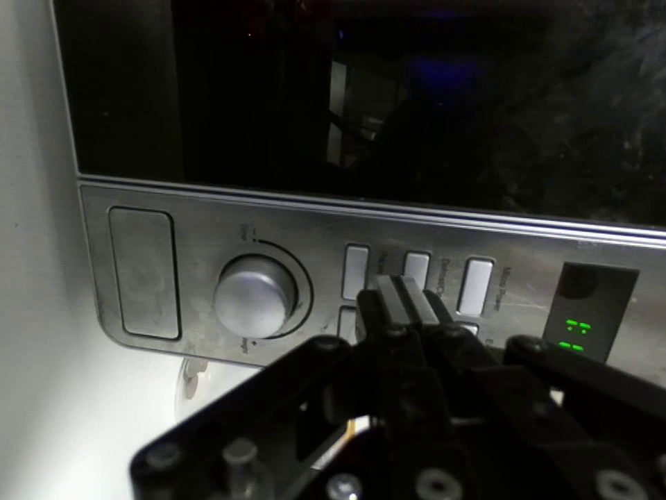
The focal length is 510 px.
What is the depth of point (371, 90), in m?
0.168
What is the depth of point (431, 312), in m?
0.144
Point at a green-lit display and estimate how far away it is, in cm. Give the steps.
Pixel: (592, 312)
Edge pixels: (555, 293), (622, 317)
Span in pixels = √((622 − 555)² + (317 − 293)²) = 71 px
Actual span ≈ 2.4 cm
Distance from the camera = focal length × actual span / span in pixels = 510 × 2.4 / 71 = 17.2 cm
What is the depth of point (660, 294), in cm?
17.2
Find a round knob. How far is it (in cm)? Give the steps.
Pixel: (255, 294)
Edge pixels: (240, 336), (270, 259)
Span in pixels = √((270 − 240)² + (336 − 259)²) = 83 px
Actual span ≈ 3.4 cm
Distance from the camera = focal length × actual span / span in pixels = 510 × 3.4 / 83 = 20.9 cm
